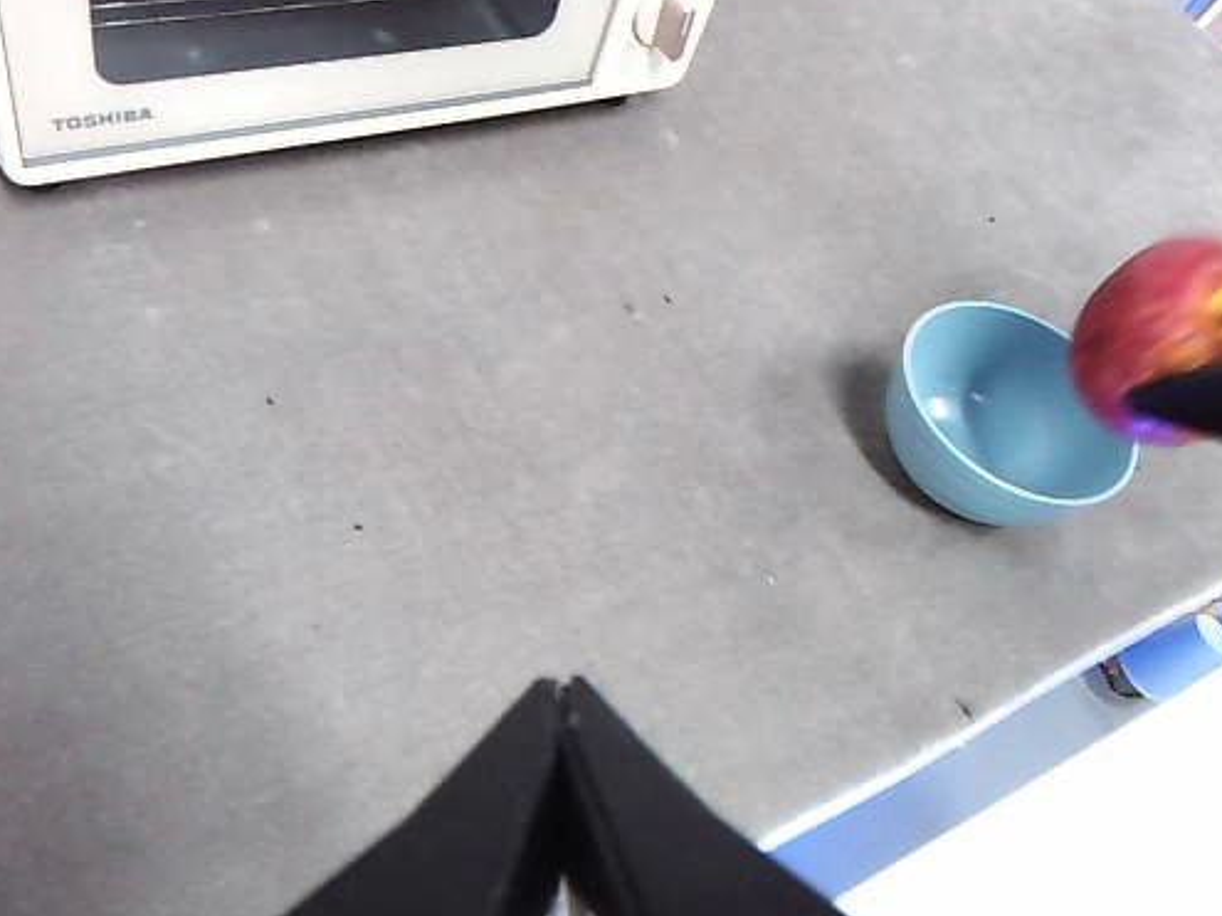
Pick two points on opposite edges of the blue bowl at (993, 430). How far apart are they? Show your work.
Actual size ≈ 11.5 cm
Edge pixels: (929, 315), (1057, 514)
Size in pixels = √((1057 − 929)² + (514 − 315)²) = 237 px
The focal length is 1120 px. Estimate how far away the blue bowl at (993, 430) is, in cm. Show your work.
Depth = focal length × actual size ÷ size in pixels = 1120 × 11.5 ÷ 237 = 54.3 cm
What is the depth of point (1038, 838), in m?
0.474
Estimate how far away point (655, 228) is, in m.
0.611
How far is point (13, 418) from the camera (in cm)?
44.8
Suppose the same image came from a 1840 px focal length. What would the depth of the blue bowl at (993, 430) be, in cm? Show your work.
Depth = focal length × actual size ÷ size in pixels = 1840 × 11.5 ÷ 237 = 89.3 cm
